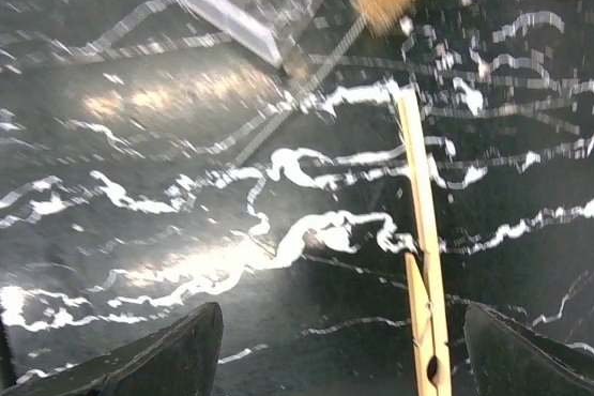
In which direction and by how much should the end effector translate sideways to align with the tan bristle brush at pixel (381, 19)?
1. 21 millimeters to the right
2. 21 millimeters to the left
1
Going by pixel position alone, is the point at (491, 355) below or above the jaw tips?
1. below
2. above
1
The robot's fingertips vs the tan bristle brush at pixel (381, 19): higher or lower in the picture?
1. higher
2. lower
2
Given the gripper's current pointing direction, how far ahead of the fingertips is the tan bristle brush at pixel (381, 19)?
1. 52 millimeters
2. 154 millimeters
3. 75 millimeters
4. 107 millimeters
2
